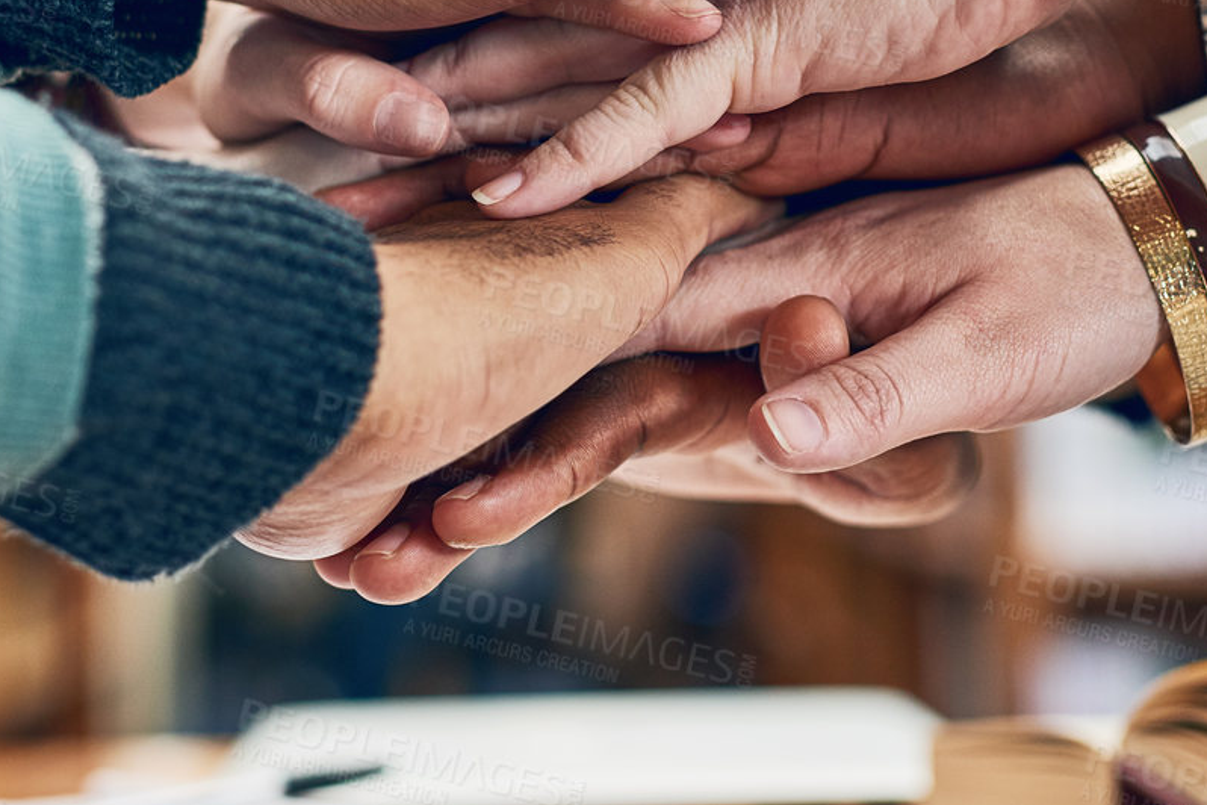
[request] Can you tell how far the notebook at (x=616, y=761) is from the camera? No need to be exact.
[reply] Around 76 cm
